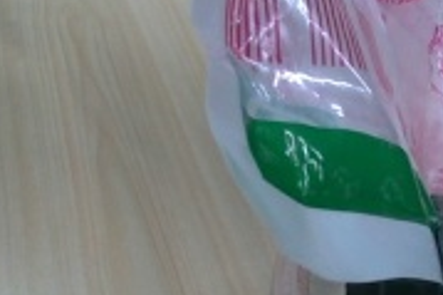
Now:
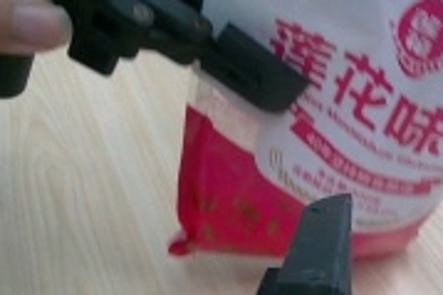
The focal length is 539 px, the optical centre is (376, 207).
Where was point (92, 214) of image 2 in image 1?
[115, 62]
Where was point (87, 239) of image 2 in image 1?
[110, 84]
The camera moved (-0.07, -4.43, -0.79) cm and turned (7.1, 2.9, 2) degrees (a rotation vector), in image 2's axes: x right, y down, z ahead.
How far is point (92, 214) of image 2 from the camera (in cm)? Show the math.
Same point in image 1: (115, 62)
Lens distortion: small
With the camera's turn undone = (115, 62) rotated by (-7.1, -2.9, -2) degrees = (84, 138)
Disparity in y = 138 − 214 = -76 px
Pixels from centre = 138 − 207 = -69 px
Depth = (focal length × move down − pixels from centre × move ahead) / disparity = (539 × (-4.43) − (-69) × (-0.79)) / (-76) = (-2387.77 − 54.51) / (-76) = -2442.28 / (-76) = 32.1 cm
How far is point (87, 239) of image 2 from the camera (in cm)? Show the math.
Same point in image 1: (110, 84)
Lens distortion: small
With the camera's turn undone = (110, 84) rotated by (-7.1, -2.9, -2) degrees = (78, 160)
Disparity in y = 160 − 239 = -79 px
Pixels from centre = 160 − 207 = -47 px
Depth = (focal length × move down − pixels from centre × move ahead) / disparity = (539 × (-4.43) − (-47) × (-0.79)) / (-79) = (-2387.77 − 37.13) / (-79) = -2424.9 / (-79) = 30.7 cm
